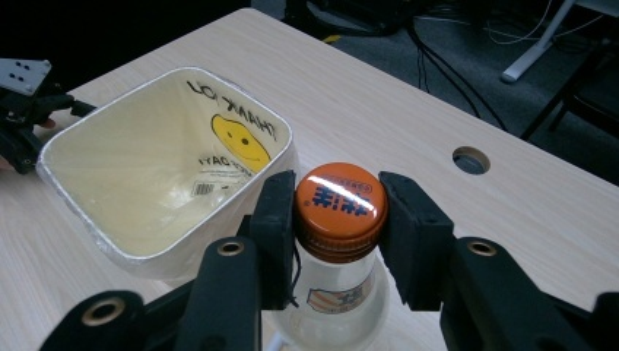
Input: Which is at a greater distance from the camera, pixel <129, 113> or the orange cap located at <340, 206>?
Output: pixel <129, 113>
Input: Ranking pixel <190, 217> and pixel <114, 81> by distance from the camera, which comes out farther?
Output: pixel <114, 81>
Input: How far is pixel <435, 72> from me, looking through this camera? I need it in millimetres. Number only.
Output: 1532
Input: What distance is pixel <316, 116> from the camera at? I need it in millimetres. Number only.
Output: 475
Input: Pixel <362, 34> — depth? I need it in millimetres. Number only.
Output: 1705
